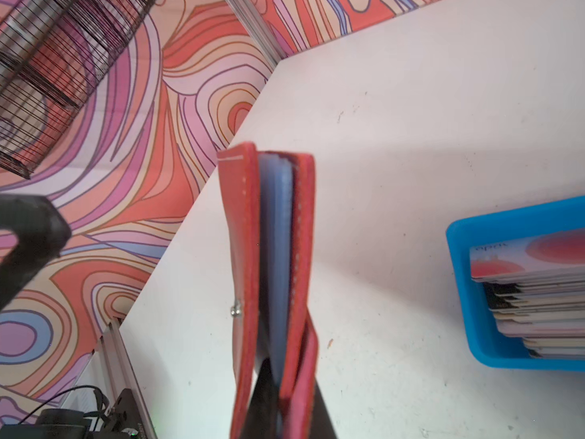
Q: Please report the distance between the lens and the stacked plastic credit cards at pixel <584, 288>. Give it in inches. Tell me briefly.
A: About 6 inches from the camera.
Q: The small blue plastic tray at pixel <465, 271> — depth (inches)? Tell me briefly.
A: Maybe 8 inches.
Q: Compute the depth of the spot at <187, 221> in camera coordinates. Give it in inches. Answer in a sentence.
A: Its depth is about 23 inches.
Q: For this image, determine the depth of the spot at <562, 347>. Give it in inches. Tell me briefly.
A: 6 inches or so.
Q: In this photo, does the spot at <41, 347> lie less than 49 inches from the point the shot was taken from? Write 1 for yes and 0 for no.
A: 1
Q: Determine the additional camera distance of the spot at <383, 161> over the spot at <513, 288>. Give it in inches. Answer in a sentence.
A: The gap is 6 inches.
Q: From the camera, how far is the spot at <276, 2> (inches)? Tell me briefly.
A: Looks like 24 inches.
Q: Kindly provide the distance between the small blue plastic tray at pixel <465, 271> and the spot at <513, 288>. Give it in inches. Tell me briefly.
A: Looks like 1 inch.
